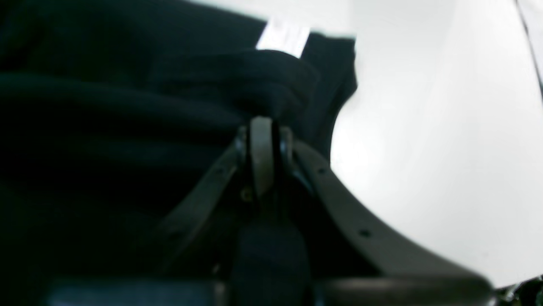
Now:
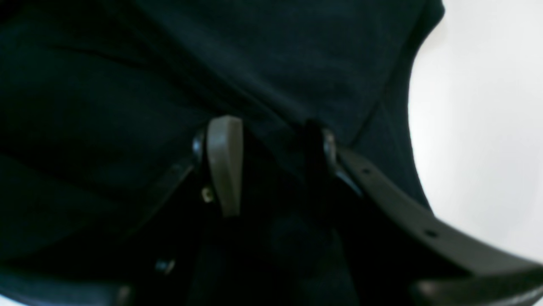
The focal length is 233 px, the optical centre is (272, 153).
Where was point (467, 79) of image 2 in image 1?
[363, 77]
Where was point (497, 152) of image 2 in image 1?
[383, 128]
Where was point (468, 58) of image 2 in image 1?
[364, 62]
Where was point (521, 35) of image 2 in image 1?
[402, 48]
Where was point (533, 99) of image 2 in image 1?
[409, 93]
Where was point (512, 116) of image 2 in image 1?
[393, 104]
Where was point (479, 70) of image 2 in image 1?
[371, 71]
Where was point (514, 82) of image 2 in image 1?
[396, 80]
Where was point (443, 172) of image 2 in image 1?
[344, 141]
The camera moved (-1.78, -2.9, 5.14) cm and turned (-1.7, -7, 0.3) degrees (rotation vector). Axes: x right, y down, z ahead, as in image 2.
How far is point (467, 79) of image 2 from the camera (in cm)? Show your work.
In image 1: (363, 77)
Lens distortion: small
Without the rotation = (363, 77) rotated by (1.7, 7, -0.3) degrees = (398, 64)
Disparity in x = 398 - 467 = -69 px
Pixels from centre = 398 - 272 = 126 px
Depth = (focal length * move right - pixels from centre * move ahead) / disparity = (233 * (-1.78) - 126 * 5.14) / (-69) = (-414.74 - 647.64) / (-69) = -1062.38 / (-69) = 15.4 cm
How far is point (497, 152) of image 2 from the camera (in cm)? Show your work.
In image 1: (383, 128)
Lens distortion: small
Without the rotation = (383, 128) rotated by (1.7, 7, -0.3) degrees = (421, 118)
Disparity in x = 421 - 497 = -76 px
Pixels from centre = 421 - 272 = 149 px
Depth = (focal length * move right - pixels from centre * move ahead) / disparity = (233 * (-1.78) - 149 * 5.14) / (-76) = (-414.74 - 765.86) / (-76) = -1180.6 / (-76) = 15.5 cm
